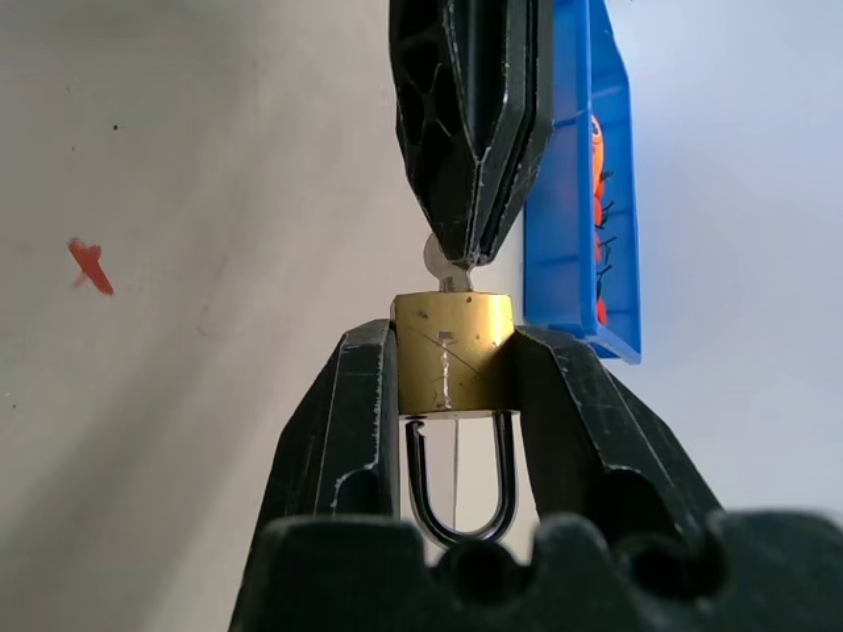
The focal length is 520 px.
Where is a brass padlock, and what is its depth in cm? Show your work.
Pixel: (453, 348)
Edge pixels: (451, 291), (458, 411)
Size in the image = √((458 − 451)² + (411 − 291)²) = 120 px
Actual size ≈ 2.3 cm
Depth = focal length × actual size / size in the image = 520 × 2.3 / 120 = 10.0 cm
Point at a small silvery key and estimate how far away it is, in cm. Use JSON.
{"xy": [445, 262], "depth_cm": 10.9}
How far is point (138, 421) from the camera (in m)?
0.146
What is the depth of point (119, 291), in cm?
14.4
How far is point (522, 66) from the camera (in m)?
0.100
